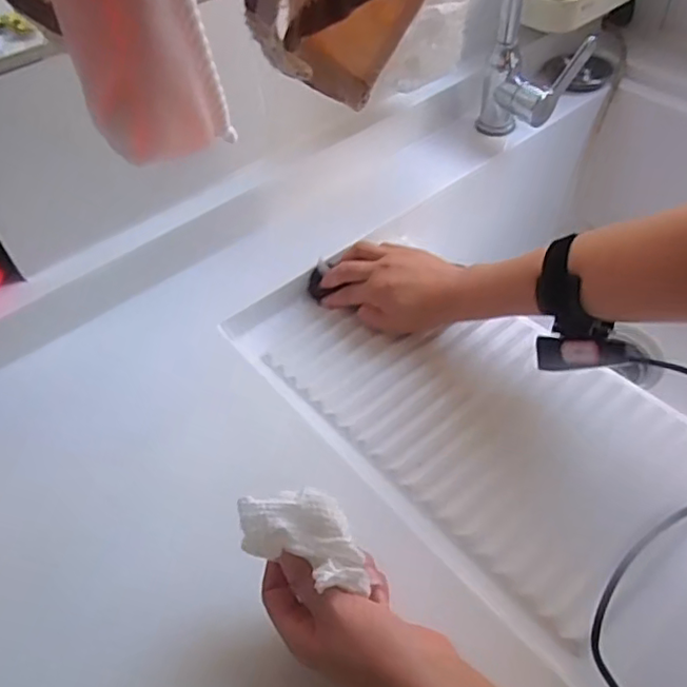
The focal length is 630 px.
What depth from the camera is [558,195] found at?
0.788 meters

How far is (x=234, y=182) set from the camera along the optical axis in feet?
2.107

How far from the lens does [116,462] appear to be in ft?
2.083

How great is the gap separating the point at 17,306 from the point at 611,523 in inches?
20.70

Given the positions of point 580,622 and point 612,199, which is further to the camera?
point 612,199

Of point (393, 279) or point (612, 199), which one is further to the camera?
point (612, 199)

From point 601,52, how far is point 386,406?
1.883 feet

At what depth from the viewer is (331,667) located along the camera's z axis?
13.47 inches

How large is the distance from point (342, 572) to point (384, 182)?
1.768 feet

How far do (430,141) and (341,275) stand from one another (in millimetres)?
249

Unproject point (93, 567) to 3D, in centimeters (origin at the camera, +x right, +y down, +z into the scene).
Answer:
(-23.0, 20.6, 57.5)

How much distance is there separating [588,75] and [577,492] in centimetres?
56.4

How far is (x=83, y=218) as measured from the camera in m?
0.564

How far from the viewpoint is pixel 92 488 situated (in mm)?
617

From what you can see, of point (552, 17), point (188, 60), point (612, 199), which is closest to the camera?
point (188, 60)

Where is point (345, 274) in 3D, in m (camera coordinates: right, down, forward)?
(0.001, -0.065, 0.586)

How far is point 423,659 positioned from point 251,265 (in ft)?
1.861

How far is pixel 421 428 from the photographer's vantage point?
0.519m

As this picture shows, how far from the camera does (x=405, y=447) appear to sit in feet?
1.670

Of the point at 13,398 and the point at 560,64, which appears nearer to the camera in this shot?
the point at 13,398

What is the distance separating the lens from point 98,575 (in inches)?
22.48

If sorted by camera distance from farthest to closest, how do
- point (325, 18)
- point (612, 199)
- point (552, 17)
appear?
1. point (612, 199)
2. point (552, 17)
3. point (325, 18)

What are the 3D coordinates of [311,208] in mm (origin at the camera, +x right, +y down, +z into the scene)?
(-41, -172, 793)
